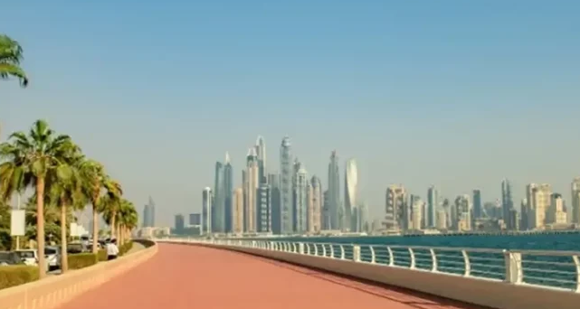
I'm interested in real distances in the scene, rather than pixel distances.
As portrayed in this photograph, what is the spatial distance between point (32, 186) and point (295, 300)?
2280cm

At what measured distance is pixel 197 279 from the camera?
3131cm

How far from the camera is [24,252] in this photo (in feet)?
134

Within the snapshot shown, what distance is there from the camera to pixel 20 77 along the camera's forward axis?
24108 mm

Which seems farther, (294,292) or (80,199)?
(80,199)

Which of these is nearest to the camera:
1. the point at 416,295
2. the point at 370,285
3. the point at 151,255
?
the point at 416,295

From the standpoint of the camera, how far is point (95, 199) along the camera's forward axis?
64.1 meters

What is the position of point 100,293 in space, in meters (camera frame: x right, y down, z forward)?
(-5.74, 4.22, 24.75)

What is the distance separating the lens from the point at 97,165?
61905 mm

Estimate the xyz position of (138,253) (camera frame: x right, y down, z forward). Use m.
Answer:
(-9.90, 6.52, 53.47)

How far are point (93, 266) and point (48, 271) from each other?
53.1ft

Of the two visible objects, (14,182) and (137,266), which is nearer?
(14,182)

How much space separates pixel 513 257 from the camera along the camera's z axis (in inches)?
673

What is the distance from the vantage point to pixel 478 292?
1842cm

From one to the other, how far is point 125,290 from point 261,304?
768 centimetres

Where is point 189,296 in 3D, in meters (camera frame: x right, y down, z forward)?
(-2.76, 3.92, 22.30)

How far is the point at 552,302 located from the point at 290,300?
25.3 feet

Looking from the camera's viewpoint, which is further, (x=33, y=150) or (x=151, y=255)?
(x=151, y=255)

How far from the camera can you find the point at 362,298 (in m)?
20.9

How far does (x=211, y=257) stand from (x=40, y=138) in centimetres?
2347

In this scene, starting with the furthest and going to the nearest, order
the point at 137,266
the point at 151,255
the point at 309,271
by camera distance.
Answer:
the point at 151,255 → the point at 137,266 → the point at 309,271

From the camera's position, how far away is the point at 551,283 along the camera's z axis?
5215 cm

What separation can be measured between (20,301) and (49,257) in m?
31.9
